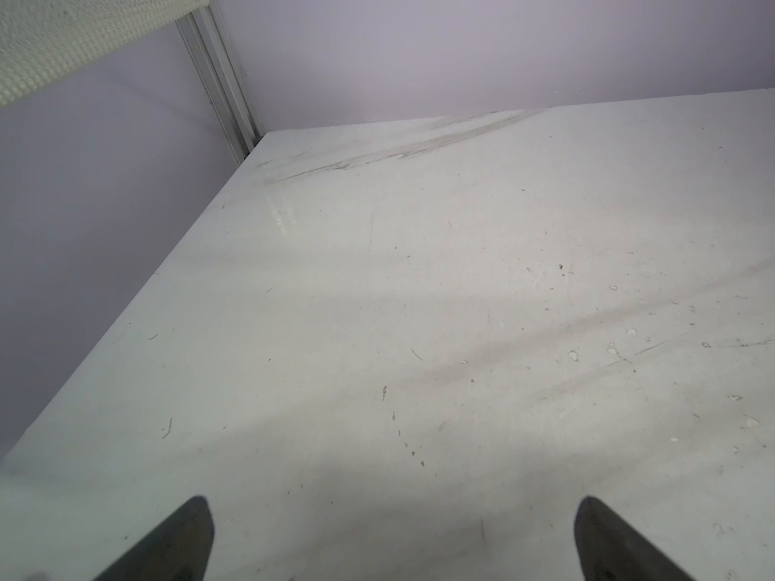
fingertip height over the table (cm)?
I'd estimate 5.7 cm.
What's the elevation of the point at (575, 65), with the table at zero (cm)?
It's 2.4 cm up.
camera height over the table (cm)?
It's 16.0 cm up.
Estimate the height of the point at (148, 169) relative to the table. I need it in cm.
Its height is 3.3 cm.
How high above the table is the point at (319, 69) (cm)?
Its height is 4.6 cm.
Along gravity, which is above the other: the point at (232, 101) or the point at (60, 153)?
It's the point at (60, 153).
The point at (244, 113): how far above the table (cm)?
Its height is 1.8 cm.
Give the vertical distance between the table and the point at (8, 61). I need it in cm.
Its height is 14.3 cm.
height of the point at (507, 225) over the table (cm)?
Its height is 0.0 cm.
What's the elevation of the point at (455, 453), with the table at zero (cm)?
Its height is 0.0 cm.
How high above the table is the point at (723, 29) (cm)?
It's 3.8 cm up.
